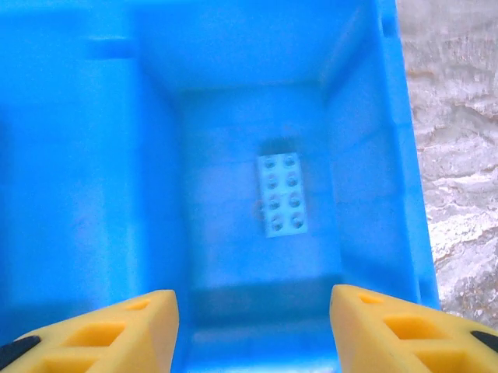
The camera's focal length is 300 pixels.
**Checking alignment with the light blue brick at column 282, row 194: does the arm go left or right?
A. right
B. left**
A

**What forward advance puts the fingertips level with the light blue brick at column 282, row 194?
A. 67 millimetres
B. 145 millimetres**
B

